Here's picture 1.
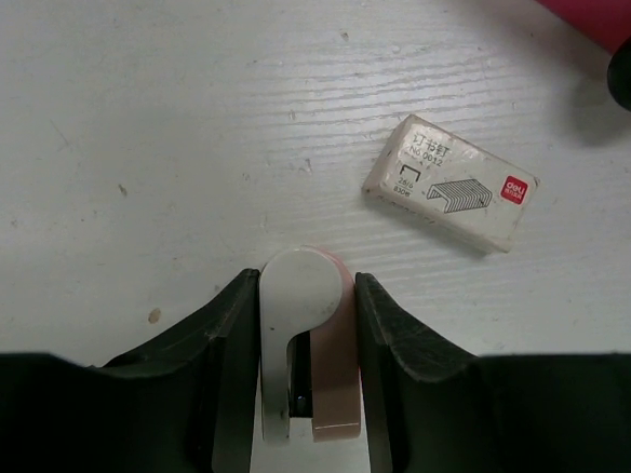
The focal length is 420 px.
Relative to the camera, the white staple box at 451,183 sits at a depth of 0.147 metres.
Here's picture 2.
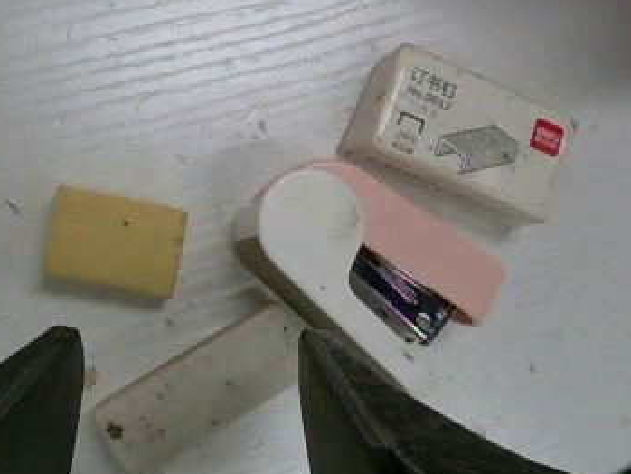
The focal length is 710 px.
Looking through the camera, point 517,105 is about 0.196 metres away.
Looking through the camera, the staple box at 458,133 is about 0.190 metres away.
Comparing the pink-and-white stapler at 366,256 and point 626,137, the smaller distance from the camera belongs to the pink-and-white stapler at 366,256.
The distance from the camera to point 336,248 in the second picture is 0.173 metres.
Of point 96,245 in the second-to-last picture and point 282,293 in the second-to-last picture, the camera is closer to point 282,293 in the second-to-last picture.
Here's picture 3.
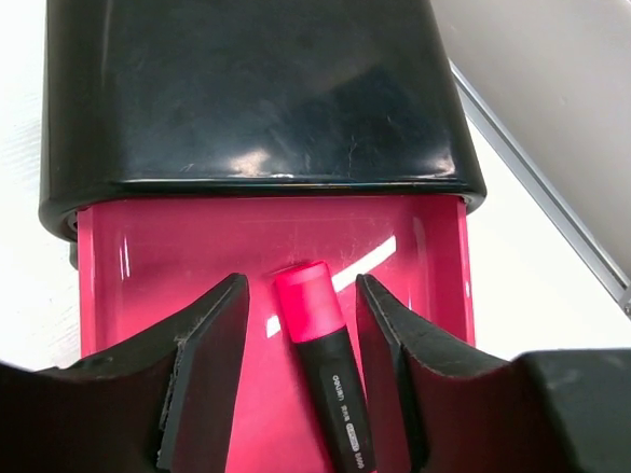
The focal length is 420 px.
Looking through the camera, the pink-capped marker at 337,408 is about 0.201 metres away.
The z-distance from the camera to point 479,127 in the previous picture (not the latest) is 0.192 metres.
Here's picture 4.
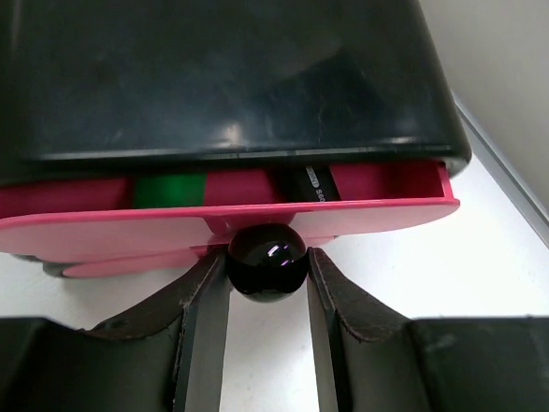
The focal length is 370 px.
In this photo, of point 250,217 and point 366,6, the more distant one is point 366,6.
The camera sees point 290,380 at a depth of 0.270 metres.
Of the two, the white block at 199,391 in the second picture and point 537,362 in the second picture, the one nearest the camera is the white block at 199,391 in the second picture.
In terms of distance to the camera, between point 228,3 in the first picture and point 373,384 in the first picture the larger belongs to point 228,3 in the first picture.
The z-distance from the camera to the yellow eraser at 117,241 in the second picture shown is 0.167 metres.
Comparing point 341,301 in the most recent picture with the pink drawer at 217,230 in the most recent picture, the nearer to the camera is point 341,301 in the most recent picture.
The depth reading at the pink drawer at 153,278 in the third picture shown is 0.183 metres.
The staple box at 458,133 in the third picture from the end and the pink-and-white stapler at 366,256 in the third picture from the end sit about 0.039 metres from each other.
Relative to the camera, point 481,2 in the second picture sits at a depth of 0.212 metres.
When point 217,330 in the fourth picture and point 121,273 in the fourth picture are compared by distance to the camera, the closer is point 217,330 in the fourth picture.
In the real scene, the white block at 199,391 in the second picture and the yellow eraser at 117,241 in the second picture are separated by 0.043 metres, point to point.
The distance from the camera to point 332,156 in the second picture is 0.196 metres.
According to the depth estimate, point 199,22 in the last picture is 0.128 metres from the camera.
